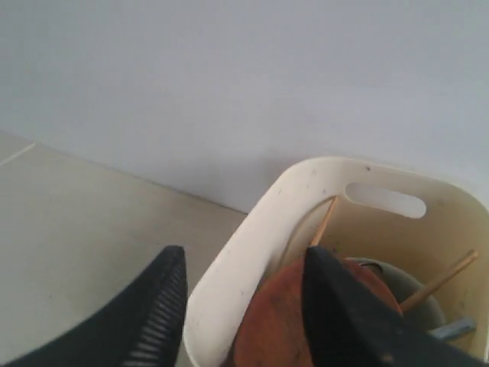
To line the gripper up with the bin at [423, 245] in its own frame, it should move 6.9 inches to the right and 4.9 inches down.
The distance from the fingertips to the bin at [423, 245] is 12.0 inches.
